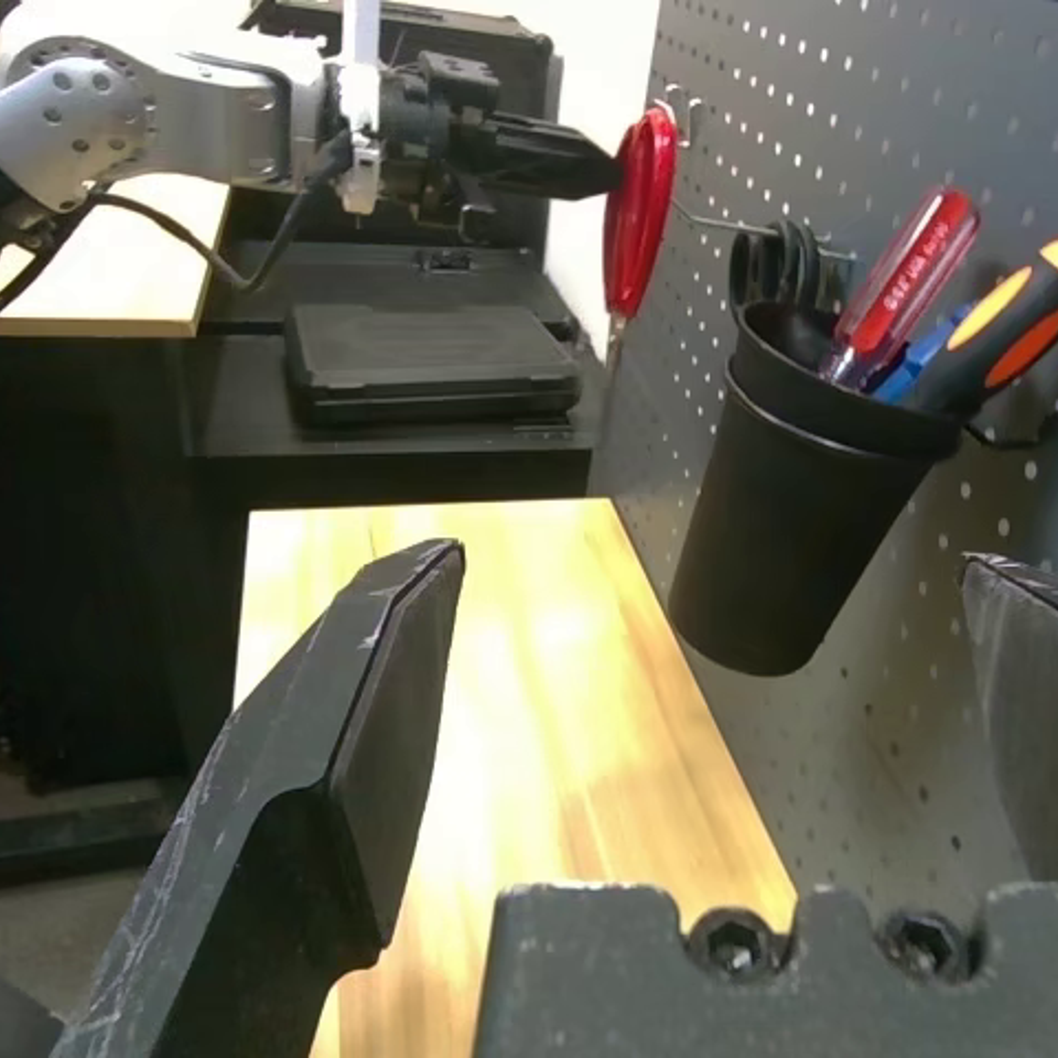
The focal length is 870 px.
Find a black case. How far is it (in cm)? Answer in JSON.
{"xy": [369, 364], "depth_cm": 101.8}
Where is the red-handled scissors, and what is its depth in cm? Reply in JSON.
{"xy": [638, 208], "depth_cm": 35.7}
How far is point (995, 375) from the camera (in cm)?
26.8
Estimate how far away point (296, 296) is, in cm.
124.4
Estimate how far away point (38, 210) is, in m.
0.326
